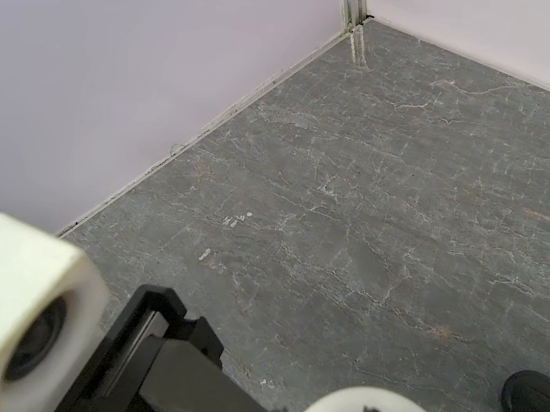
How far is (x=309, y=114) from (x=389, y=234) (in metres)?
0.232

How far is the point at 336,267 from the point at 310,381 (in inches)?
4.51

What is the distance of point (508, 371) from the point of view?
1.121 feet

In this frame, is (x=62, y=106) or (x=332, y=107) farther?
(x=332, y=107)

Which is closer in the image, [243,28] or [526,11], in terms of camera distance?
[526,11]

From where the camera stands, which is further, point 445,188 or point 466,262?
point 445,188

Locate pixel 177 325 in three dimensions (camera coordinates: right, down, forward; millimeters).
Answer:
(-39, 46, 177)

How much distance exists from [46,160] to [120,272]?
168 mm

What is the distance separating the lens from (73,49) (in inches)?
20.04

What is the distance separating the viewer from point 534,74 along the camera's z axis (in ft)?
1.820

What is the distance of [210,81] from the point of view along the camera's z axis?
2.089ft

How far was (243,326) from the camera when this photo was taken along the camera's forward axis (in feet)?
1.402

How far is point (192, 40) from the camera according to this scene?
0.593 metres

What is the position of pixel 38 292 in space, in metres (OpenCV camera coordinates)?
(-0.044, 0.015, 0.084)

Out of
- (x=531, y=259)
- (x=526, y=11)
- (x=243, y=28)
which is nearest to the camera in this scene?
(x=531, y=259)

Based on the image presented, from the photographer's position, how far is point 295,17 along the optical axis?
0.685 m

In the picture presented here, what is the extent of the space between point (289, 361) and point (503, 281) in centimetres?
22.3

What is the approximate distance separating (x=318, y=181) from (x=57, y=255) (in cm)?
44.4

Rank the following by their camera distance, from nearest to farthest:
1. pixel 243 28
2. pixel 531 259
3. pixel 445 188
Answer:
pixel 531 259 → pixel 445 188 → pixel 243 28

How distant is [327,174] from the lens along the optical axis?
523 mm

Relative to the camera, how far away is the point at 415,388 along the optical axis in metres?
0.353

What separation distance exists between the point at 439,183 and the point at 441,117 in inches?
4.43

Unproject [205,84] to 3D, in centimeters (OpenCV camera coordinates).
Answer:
(-10.0, -17.2, 63.3)
